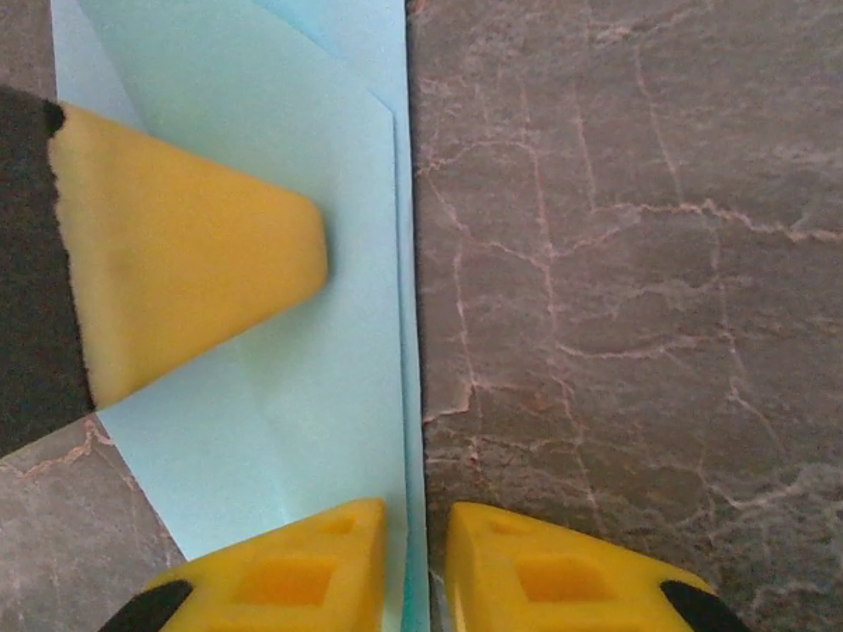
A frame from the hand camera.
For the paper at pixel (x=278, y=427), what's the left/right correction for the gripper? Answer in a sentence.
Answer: The lateral move that lines the hand up with the paper at pixel (x=278, y=427) is 0.028m to the left.
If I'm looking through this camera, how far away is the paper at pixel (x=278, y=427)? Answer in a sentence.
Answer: In camera coordinates, the paper at pixel (x=278, y=427) has a depth of 0.106m.
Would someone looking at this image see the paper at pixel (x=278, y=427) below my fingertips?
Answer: No.
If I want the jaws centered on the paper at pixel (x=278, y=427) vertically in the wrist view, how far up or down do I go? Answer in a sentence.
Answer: In the end effector frame, the vertical misalignment between the approach axis and the paper at pixel (x=278, y=427) is 0.007m up.
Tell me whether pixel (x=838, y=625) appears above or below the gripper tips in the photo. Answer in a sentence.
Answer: Pixel (x=838, y=625) appears below the gripper tips in the photo.
